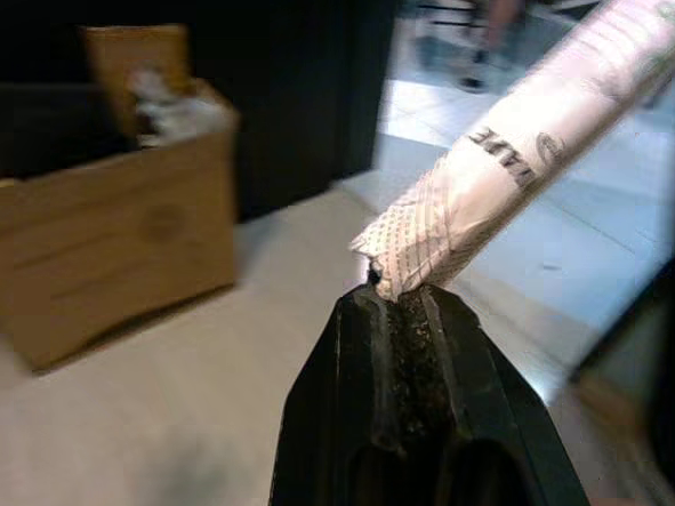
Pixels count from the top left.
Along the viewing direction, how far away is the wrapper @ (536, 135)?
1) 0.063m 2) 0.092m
2
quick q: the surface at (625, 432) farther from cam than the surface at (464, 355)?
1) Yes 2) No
1
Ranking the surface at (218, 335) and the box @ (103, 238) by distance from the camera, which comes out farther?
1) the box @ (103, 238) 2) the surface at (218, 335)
2
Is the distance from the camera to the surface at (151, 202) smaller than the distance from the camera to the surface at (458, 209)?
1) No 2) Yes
1
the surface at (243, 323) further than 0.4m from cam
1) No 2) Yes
2
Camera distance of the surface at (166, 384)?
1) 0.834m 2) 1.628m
1
